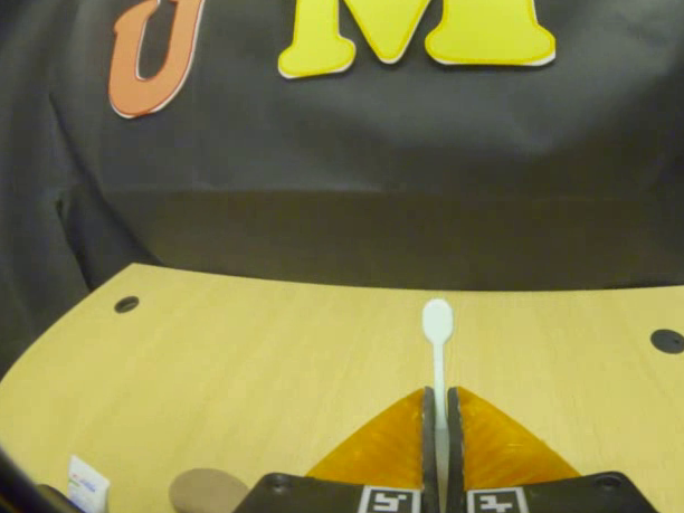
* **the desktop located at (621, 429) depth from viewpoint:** 22 centimeters
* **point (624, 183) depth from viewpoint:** 33 centimeters
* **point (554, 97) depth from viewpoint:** 31 centimeters
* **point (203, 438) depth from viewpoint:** 31 centimeters
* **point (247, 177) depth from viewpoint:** 50 centimeters
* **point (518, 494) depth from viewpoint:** 6 centimeters
